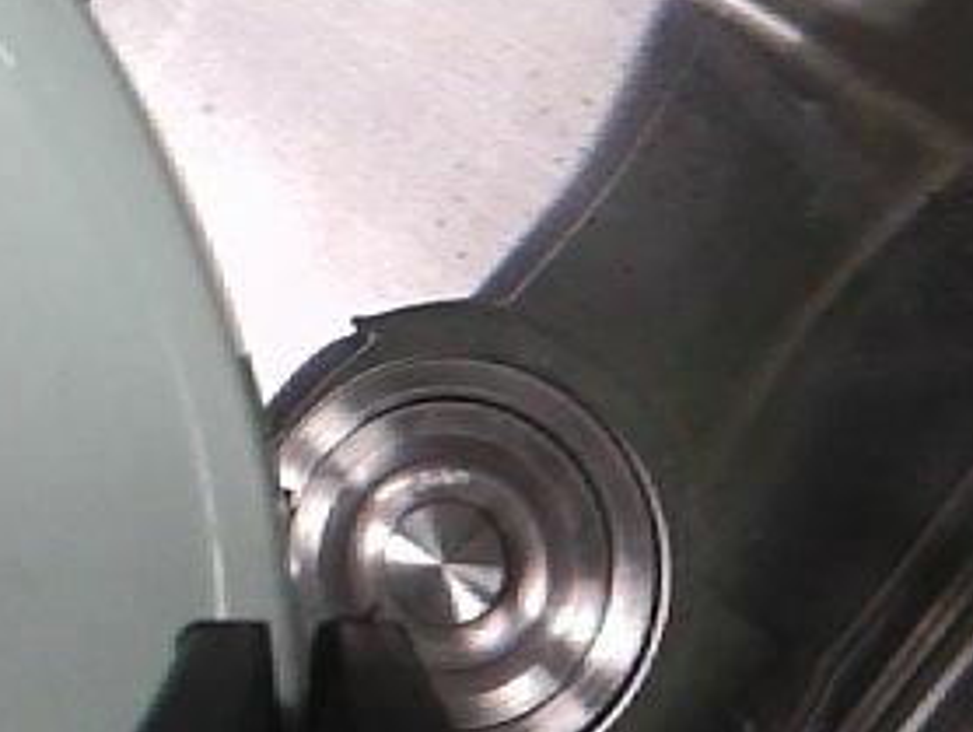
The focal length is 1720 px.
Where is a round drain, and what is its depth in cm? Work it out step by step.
Position in the image: (467, 509)
Endpoints: (313, 385), (641, 669)
Span in pixels = sqrt((641 - 313)^2 + (669 - 385)^2) = 434 px
Actual span ≈ 11.0 cm
Distance = focal length * actual span / span in pixels = 1720 * 11.0 / 434 = 43.6 cm
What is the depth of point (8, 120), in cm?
13.3
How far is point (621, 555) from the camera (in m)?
0.428
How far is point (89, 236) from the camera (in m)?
0.131
